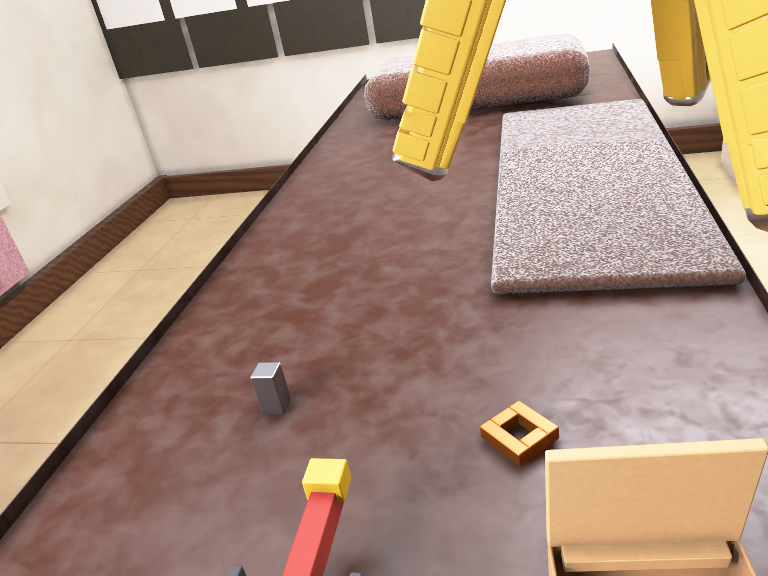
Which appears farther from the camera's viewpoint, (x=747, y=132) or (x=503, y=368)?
(x=503, y=368)

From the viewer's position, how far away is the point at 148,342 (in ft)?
3.140

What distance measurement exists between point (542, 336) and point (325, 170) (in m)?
0.863

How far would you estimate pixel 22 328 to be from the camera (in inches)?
103.48

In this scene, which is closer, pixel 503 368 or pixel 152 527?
pixel 152 527

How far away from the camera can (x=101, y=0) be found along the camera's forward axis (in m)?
3.215

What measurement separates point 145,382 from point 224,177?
2876 mm

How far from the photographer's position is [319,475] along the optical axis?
1.870 feet

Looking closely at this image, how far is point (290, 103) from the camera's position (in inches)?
132.16

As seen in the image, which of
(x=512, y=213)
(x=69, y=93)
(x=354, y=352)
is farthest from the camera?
(x=69, y=93)

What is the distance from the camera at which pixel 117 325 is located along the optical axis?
252.7 centimetres

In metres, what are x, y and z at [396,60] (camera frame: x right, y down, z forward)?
(0.038, -0.692, 1.920)

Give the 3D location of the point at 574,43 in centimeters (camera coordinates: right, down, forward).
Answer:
(51.6, -66.3, 171.1)

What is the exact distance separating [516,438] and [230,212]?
2.929 metres

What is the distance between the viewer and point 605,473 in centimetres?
42.8

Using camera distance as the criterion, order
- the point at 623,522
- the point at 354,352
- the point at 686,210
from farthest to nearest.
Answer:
the point at 686,210, the point at 354,352, the point at 623,522

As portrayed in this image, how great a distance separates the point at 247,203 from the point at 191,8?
100.7 centimetres

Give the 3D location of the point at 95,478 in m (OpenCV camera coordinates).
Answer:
(-0.338, 0.223, 0.739)

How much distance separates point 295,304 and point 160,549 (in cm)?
45.1

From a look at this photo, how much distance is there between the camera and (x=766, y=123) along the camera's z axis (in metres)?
0.152

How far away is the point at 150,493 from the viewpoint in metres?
0.704

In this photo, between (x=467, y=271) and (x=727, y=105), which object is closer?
(x=727, y=105)

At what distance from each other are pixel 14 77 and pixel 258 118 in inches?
45.51
